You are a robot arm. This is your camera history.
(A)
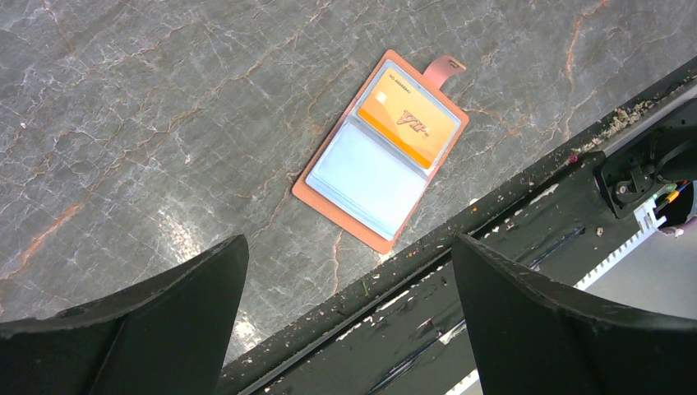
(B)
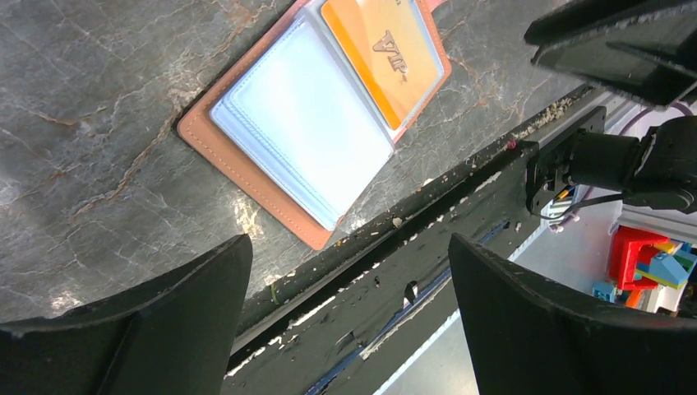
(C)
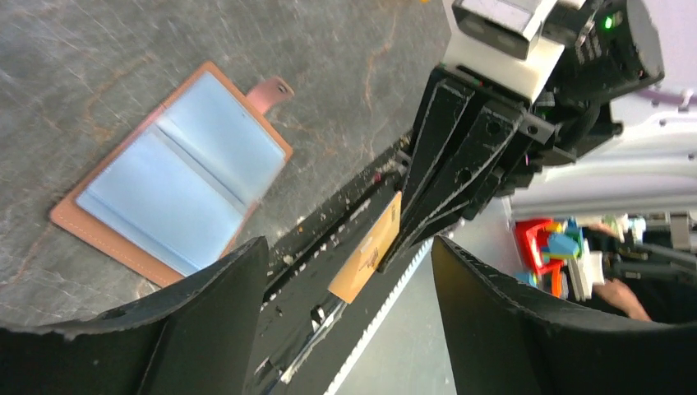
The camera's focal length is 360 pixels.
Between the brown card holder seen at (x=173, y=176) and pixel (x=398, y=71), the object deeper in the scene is pixel (x=398, y=71).
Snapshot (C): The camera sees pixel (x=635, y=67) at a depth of 211 millimeters.
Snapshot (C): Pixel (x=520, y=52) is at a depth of 180 millimeters.
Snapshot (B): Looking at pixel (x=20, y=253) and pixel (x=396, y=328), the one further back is pixel (x=396, y=328).
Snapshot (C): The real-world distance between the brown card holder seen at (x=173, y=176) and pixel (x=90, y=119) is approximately 58 millimeters.
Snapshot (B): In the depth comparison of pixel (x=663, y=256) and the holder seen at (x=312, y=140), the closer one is the holder seen at (x=312, y=140).
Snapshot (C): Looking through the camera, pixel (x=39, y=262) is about 196 millimeters away.
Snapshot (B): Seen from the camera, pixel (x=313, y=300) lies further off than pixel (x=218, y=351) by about 122 millimeters.
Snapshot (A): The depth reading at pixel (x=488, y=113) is 360 millimeters.
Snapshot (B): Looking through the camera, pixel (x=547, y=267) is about 494 millimeters away.
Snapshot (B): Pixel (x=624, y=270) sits 698 millimeters from the camera.
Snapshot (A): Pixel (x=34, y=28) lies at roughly 245 millimeters from the camera.
